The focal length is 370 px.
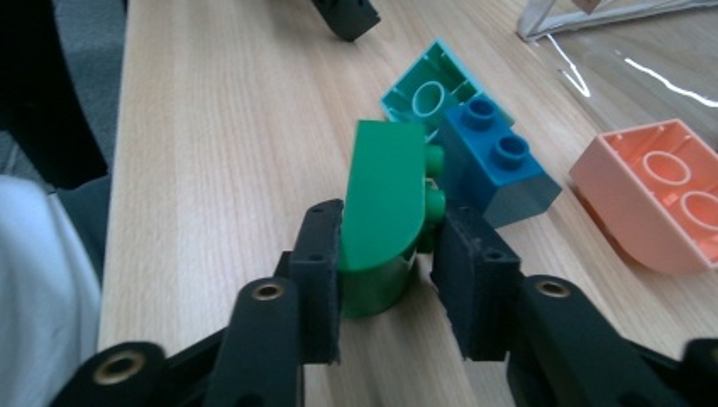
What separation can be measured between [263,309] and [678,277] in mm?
129

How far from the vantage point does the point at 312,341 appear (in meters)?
0.069

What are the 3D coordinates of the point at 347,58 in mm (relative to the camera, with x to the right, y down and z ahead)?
(-5, -69, 175)

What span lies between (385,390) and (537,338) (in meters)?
0.051

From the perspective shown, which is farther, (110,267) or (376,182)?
(110,267)

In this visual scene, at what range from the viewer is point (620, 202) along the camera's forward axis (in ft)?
0.370

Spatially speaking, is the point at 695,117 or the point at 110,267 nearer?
the point at 110,267

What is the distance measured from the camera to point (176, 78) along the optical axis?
0.537ft

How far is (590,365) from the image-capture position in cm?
4.9

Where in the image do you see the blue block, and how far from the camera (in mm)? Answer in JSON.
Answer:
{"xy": [495, 167], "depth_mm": 103}

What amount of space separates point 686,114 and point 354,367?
0.570 ft

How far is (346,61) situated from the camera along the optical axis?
0.173 meters

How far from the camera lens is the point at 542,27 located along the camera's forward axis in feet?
0.597

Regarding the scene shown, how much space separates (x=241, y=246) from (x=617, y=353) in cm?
10.0

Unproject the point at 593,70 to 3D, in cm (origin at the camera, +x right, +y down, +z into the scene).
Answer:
(11.1, -6.3, 17.3)

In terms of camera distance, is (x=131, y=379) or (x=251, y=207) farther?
(x=251, y=207)

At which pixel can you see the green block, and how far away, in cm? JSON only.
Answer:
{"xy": [385, 211], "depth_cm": 8.0}

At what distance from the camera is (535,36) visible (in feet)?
0.603

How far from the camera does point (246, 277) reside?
0.113m
